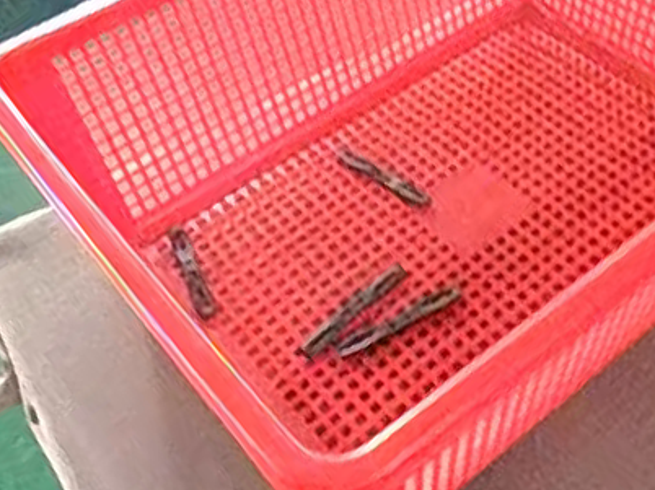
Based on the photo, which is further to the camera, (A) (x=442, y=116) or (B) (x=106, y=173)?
(A) (x=442, y=116)

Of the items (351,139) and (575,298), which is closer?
(575,298)

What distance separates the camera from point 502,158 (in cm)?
54.8

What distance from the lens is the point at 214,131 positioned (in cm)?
55.4

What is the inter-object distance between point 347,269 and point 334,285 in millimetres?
13

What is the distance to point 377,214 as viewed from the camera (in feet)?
1.748

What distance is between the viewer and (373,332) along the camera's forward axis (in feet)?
1.547

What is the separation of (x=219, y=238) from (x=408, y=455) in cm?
26.6

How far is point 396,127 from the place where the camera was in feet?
1.886

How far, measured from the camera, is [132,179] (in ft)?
1.751

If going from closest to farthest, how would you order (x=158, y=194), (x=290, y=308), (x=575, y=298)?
1. (x=575, y=298)
2. (x=290, y=308)
3. (x=158, y=194)

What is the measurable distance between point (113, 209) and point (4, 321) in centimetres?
8.2

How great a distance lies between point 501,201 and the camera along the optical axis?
51.9 cm

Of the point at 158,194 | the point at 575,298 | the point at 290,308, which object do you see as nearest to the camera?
the point at 575,298

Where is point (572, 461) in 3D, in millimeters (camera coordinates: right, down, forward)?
(109, 97, 409)

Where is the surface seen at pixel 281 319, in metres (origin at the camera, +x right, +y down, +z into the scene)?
(-0.024, 0.039, 0.493)

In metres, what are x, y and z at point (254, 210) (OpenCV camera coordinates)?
(-0.041, -0.020, 0.545)

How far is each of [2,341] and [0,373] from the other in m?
0.017

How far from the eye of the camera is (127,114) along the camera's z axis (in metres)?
0.516

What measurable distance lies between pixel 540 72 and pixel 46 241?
32.2 cm

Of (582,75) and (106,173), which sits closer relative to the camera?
(106,173)

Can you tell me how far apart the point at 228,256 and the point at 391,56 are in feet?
0.590

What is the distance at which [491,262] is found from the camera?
0.490 m
